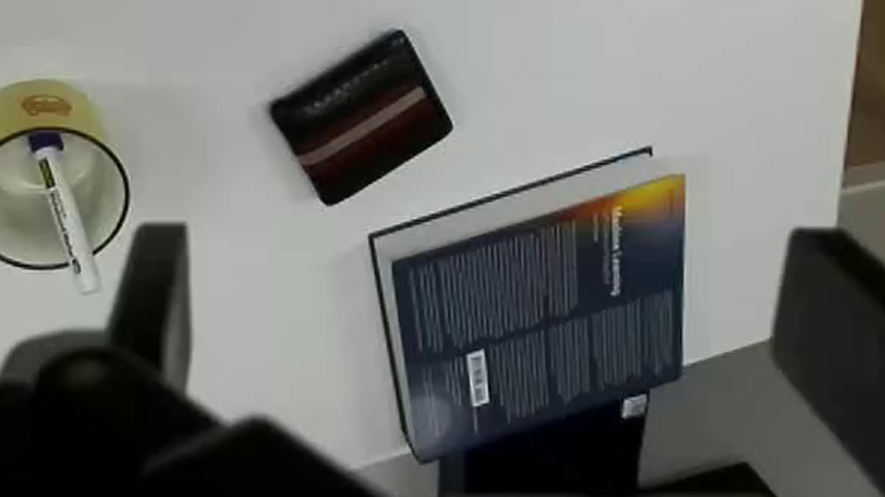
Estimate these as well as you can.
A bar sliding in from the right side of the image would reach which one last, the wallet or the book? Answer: the wallet
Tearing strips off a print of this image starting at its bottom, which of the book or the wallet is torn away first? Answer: the book
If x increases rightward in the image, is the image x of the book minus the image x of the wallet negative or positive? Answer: positive
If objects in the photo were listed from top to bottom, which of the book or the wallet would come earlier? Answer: the wallet
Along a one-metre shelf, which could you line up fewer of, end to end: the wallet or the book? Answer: the book
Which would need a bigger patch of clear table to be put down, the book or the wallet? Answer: the book
